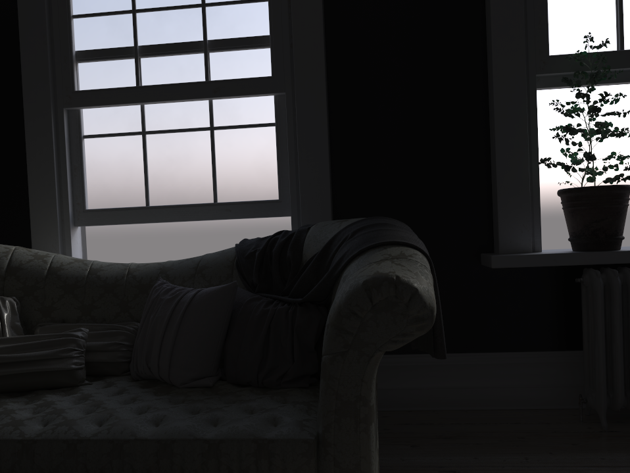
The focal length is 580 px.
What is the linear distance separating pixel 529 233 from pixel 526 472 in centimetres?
131

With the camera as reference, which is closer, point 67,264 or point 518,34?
point 67,264

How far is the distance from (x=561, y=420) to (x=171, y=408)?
216 cm

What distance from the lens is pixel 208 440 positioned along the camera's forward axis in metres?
1.90

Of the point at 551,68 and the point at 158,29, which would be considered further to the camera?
the point at 158,29

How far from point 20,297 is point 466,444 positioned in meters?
2.35

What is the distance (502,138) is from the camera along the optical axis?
10.7 feet

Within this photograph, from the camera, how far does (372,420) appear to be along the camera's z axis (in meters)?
1.85

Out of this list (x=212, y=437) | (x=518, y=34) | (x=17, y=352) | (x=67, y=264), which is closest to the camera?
(x=212, y=437)

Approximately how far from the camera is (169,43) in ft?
11.5

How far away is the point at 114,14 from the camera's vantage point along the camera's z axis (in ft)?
11.6

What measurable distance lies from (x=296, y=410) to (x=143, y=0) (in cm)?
267

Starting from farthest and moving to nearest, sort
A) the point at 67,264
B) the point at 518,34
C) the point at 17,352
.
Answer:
the point at 518,34, the point at 67,264, the point at 17,352

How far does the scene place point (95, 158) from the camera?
361cm

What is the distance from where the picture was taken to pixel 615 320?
9.85ft

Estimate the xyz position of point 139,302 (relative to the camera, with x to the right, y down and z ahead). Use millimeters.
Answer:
(-878, 333, 2903)

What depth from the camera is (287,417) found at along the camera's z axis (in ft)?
6.60

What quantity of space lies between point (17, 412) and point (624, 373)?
9.76 ft

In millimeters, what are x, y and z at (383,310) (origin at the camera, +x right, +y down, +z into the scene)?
(212, 230, 1815)

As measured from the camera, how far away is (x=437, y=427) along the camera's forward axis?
10.2ft

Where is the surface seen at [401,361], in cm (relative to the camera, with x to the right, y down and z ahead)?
(51, 74, 346)

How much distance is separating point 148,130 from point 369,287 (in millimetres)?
2267

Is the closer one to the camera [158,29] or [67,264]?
[67,264]
